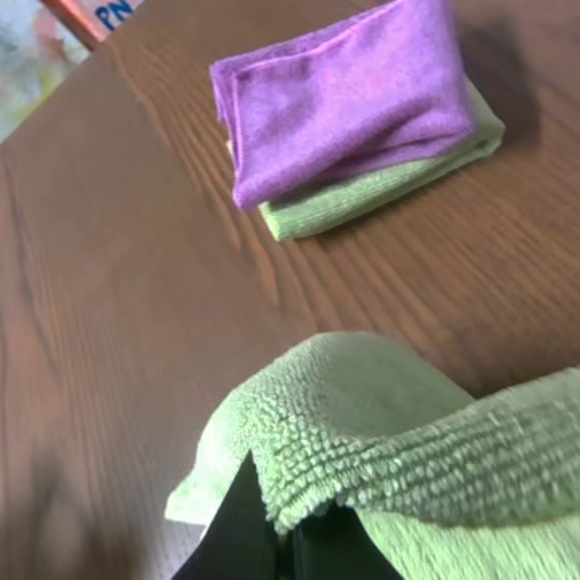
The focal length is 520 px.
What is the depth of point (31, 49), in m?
0.85
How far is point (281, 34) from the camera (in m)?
0.46
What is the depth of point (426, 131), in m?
0.28
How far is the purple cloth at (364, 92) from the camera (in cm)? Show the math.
Physical span ~ 14.3 cm
Endpoints: (230, 130), (461, 65)
Span in the image = sqrt((461 - 230)**2 + (130 - 65)**2) = 240 px
Distance = focal length * physical span / span in the image = 520 * 14.3 / 240 = 31.0 cm
